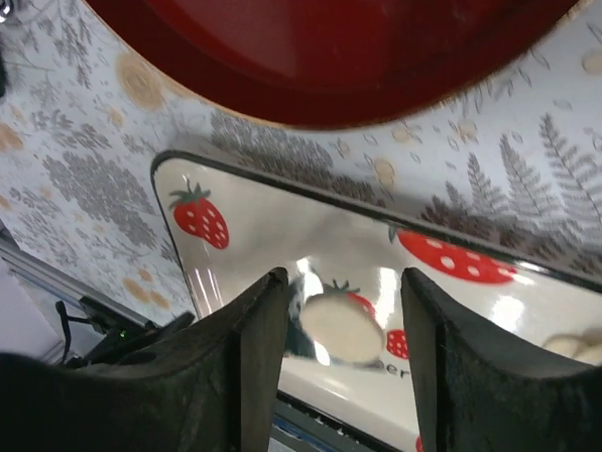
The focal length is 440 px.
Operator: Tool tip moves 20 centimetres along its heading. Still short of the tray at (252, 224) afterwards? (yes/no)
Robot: no
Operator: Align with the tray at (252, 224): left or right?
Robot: left
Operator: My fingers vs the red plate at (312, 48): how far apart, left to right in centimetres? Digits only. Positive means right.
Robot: -1.6
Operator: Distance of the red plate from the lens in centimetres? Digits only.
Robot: 20.7
